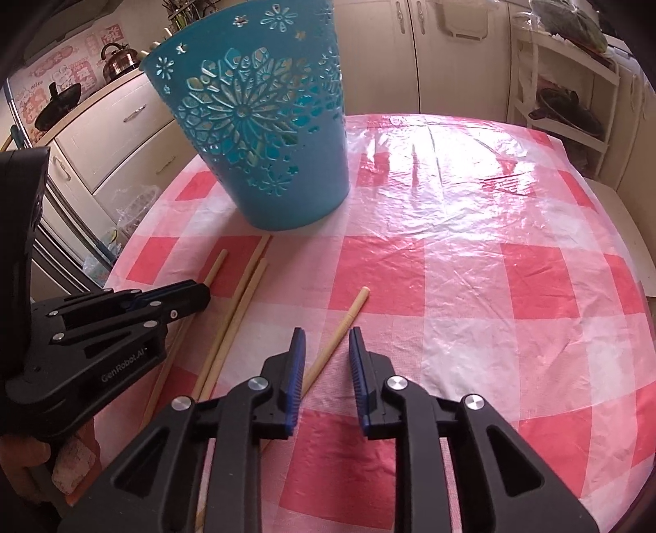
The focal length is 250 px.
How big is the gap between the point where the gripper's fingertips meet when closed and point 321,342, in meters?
0.006

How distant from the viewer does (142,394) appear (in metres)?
0.128

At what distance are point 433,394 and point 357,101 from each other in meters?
1.105

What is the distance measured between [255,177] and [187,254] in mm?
105

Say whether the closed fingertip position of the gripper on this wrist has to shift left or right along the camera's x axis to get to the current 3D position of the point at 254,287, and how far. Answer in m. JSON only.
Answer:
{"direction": "left", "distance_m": 0.050}

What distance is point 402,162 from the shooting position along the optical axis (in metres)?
0.212

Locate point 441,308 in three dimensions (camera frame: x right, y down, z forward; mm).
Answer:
(63, 19, 129)

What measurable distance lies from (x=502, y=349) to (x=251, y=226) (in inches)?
7.85

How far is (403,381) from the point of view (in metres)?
0.077

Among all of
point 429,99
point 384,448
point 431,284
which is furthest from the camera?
point 429,99

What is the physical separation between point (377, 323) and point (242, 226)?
14.0cm

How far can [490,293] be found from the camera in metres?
0.125

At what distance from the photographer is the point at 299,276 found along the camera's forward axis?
16.2 centimetres

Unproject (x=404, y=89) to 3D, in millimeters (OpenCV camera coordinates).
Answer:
(298, -726, 761)

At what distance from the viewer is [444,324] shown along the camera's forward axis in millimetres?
123

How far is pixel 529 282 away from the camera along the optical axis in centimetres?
12.1

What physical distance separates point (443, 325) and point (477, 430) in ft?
0.248

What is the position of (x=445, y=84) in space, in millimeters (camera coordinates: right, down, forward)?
(444, -718, 671)

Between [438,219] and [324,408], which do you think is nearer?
[324,408]

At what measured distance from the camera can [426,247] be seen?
6.05 inches

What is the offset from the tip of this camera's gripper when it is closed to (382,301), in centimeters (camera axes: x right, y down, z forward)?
(2.9, -2.1, 1.0)

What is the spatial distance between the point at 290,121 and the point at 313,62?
3.7cm

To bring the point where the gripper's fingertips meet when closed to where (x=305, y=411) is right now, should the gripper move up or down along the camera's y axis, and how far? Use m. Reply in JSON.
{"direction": "down", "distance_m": 0.032}

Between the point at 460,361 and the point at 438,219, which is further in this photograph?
the point at 438,219

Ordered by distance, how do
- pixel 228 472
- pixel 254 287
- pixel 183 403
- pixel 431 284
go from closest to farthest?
pixel 228 472, pixel 183 403, pixel 431 284, pixel 254 287

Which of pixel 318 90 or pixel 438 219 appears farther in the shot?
pixel 438 219

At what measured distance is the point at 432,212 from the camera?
0.170 m
